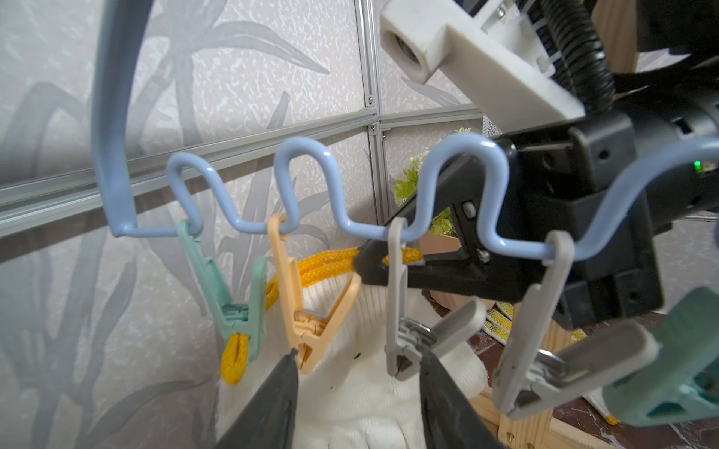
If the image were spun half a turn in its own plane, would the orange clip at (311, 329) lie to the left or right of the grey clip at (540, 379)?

Right.

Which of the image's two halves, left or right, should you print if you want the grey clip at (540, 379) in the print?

Right.

